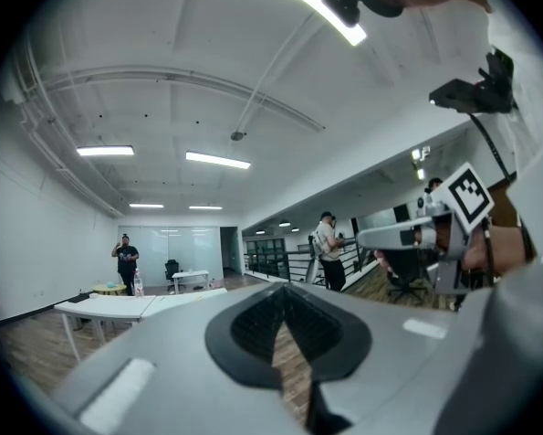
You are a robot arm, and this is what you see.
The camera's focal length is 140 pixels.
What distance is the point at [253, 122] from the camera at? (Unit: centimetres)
approximately 241.7cm

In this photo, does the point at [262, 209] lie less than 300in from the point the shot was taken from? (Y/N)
Y

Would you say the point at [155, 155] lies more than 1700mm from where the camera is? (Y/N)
Y

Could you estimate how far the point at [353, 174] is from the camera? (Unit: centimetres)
approximately 199.5cm

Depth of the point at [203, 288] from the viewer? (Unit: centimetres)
approximately 394.6cm

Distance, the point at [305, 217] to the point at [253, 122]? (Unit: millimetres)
approximately 4960mm

